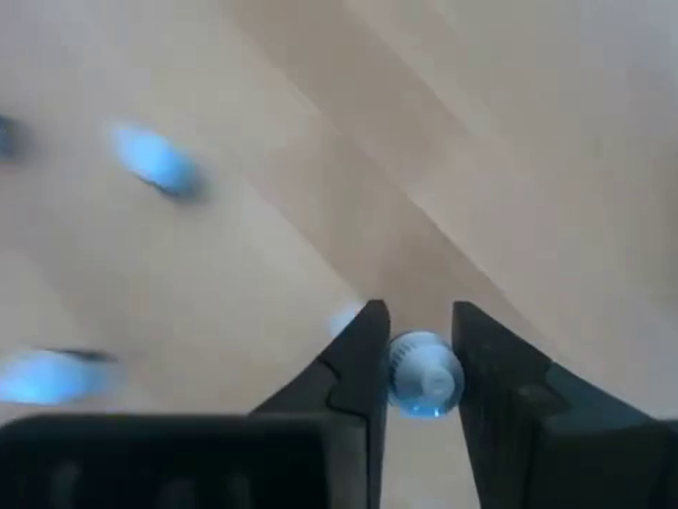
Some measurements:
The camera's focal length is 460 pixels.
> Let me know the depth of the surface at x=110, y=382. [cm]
20.0 cm.
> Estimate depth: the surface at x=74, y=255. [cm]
It's roughly 21.2 cm from the lens.
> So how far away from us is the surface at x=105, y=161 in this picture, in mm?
The depth is 221 mm.
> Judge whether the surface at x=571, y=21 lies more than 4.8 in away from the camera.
Yep
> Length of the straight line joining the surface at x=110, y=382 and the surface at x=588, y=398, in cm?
I'd say 19.3 cm.
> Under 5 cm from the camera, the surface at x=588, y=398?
Nope
